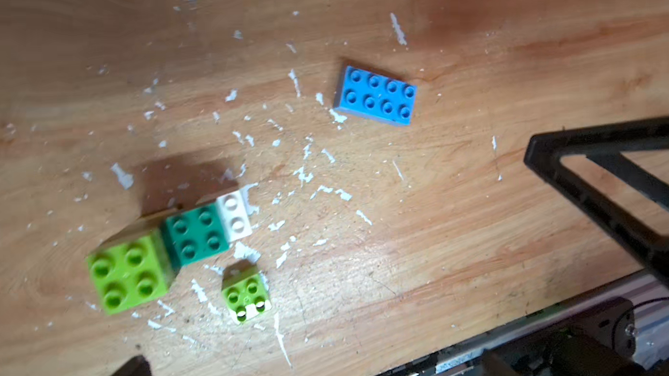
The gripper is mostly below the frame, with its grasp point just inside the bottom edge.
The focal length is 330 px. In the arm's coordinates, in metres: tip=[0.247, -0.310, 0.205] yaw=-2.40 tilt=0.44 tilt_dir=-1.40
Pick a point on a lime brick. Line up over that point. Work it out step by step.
Lime brick: pixel (132, 274)
Where the gripper would land: (255, 228)
Error right in the image: about -0.071 m
Error up in the image: about 0.001 m
Image right, in the arm's axes = (cos(yaw), sin(yaw)) = (cos(-2.40), sin(-2.40)) = (-0.737, -0.675)
Image up, in the arm's axes = (-sin(yaw), cos(yaw)) = (0.675, -0.737)
Move = error right * image right + error up * image up = -0.071 * (-0.737, -0.675) + 0.001 * (0.675, -0.737) = (0.053, 0.047) m
New position = tip + move = (0.247, -0.310) + (0.053, 0.047) = (0.300, -0.263) m
Length of the move = sqrt(0.053^2 + 0.047^2) = 0.071 m
Already lined up (within 0.02 m)? 0.071 >= 0.02, so no
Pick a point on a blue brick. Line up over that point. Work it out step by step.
Blue brick: pixel (374, 96)
Where the gripper would land: (255, 228)
Error right in the image: about 0.097 m
Error up in the image: about 0.102 m
Image right, in the arm's axes = (cos(yaw), sin(yaw)) = (cos(-2.40), sin(-2.40)) = (-0.737, -0.675)
Image up, in the arm's axes = (-sin(yaw), cos(yaw)) = (0.675, -0.737)
Move = error right * image right + error up * image up = 0.097 * (-0.737, -0.675) + 0.102 * (0.675, -0.737) = (-0.003, -0.141) m
New position = tip + move = (0.247, -0.310) + (-0.003, -0.141) = (0.244, -0.451) m
Length of the move = sqrt((-0.003)^2 + (-0.141)^2) = 0.141 m
Already lined up (within 0.02 m)? 0.141 >= 0.02, so no
